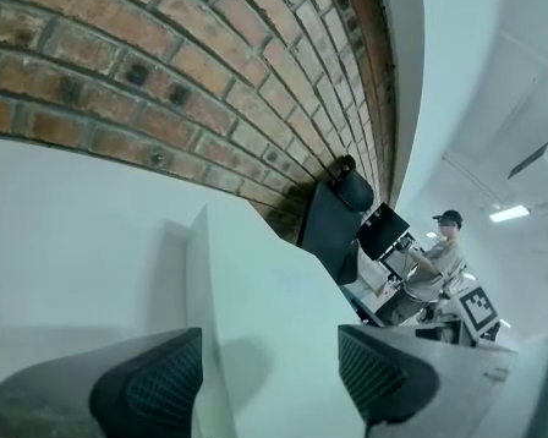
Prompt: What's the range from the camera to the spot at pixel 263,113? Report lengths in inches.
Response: 15.4 inches from the camera.

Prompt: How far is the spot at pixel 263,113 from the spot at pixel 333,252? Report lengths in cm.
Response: Around 66.9 centimeters.

